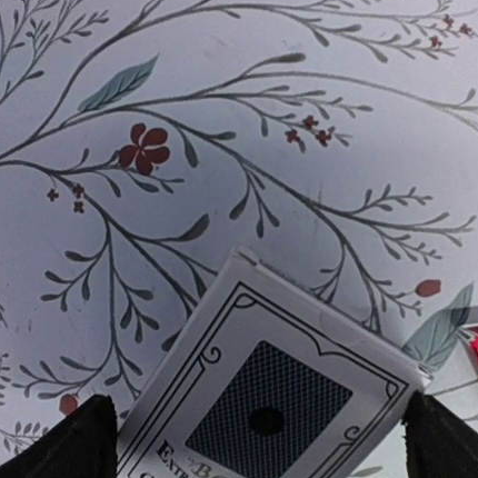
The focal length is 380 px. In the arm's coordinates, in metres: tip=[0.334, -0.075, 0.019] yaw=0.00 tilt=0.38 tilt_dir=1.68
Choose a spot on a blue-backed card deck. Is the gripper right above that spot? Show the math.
Blue-backed card deck: at (275, 394)
Spot straight below the gripper: (262, 407)
Error right in the picture ≈ 0.003 m
Error up in the picture ≈ 0.005 m
Picture right, in the arm's axes = (cos(yaw), sin(yaw)) = (cos(0.00), sin(0.00)) = (1.000, 0.000)
Picture up, in the arm's axes = (-sin(yaw), cos(yaw)) = (0.000, 1.000)
Move = error right * picture right + error up * picture up = 0.003 * (1.000, 0.000) + 0.005 * (0.000, 1.000) = (0.003, 0.005) m
New position = tip + move = (0.334, -0.075) + (0.003, 0.005) = (0.337, -0.070) m
Distance to move = sqrt(0.003^2 + 0.005^2) = 0.006 m
Lined up (within 0.02 m)? 0.006 < 0.02, so yes
